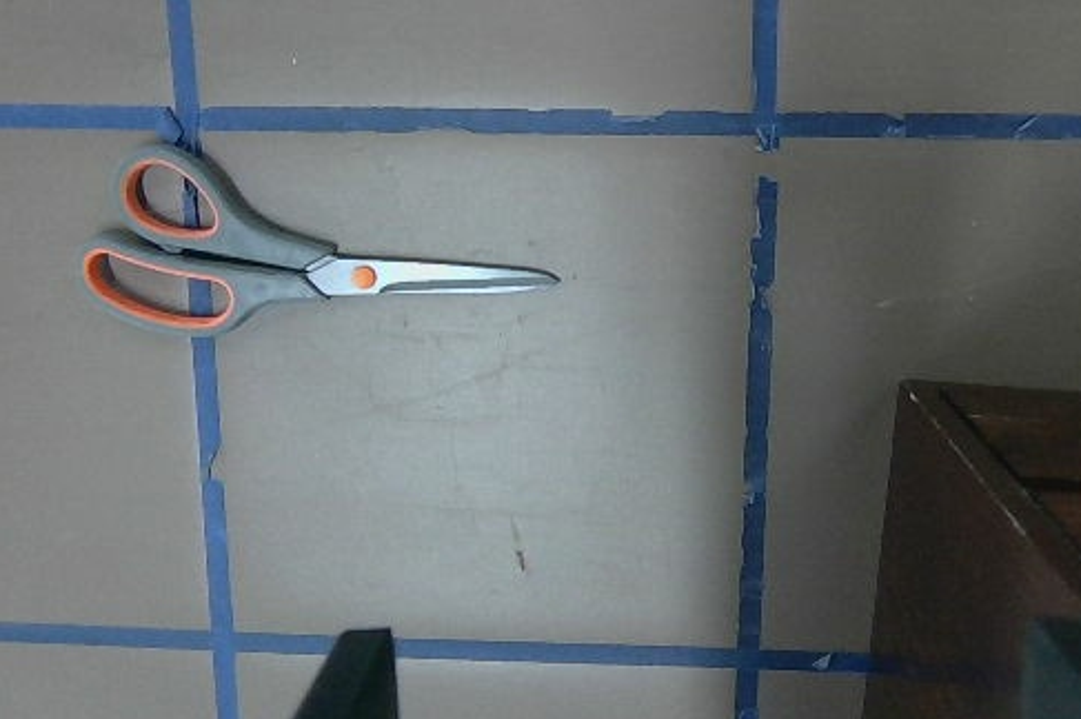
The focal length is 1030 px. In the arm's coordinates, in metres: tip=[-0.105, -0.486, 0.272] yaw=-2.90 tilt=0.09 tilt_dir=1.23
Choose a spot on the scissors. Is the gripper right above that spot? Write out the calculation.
Scissors: pixel (254, 262)
Spot straight below the gripper: (686, 299)
Gap right in the image: about -0.184 m
Gap up in the image: about 0.017 m
Image right, in the arm's axes = (cos(yaw), sin(yaw)) = (cos(-2.90), sin(-2.90)) = (-0.971, -0.239)
Image up, in the arm's axes = (-sin(yaw), cos(yaw)) = (0.239, -0.971)
Move = gap right * image right + gap up * image up = -0.184 * (-0.971, -0.239) + 0.017 * (0.239, -0.971) = (0.183, 0.027) m
New position = tip + move = (-0.105, -0.486) + (0.183, 0.027) = (0.078, -0.459) m
Length of the move = sqrt(0.183^2 + 0.027^2) = 0.185 m
Lined up (within 0.02 m)? 0.185 >= 0.02, so no
